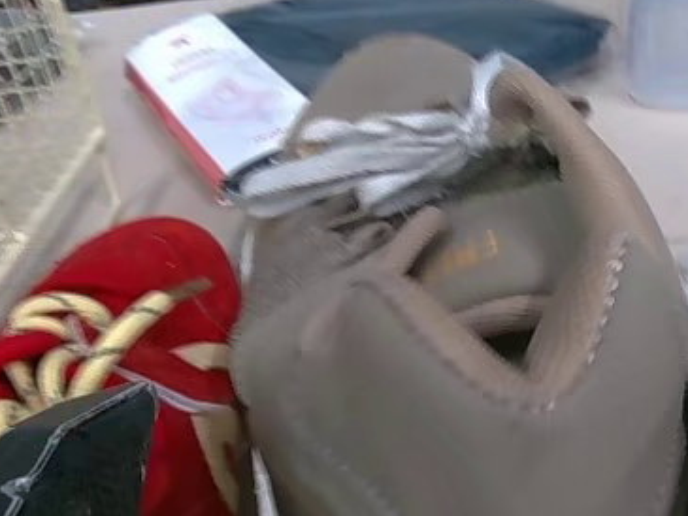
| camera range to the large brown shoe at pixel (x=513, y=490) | 7.3 cm |
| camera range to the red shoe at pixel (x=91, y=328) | 18.3 cm |
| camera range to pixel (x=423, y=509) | 7.7 cm |
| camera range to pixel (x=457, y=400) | 7.4 cm |
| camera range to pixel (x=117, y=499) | 8.3 cm |
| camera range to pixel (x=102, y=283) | 20.4 cm |
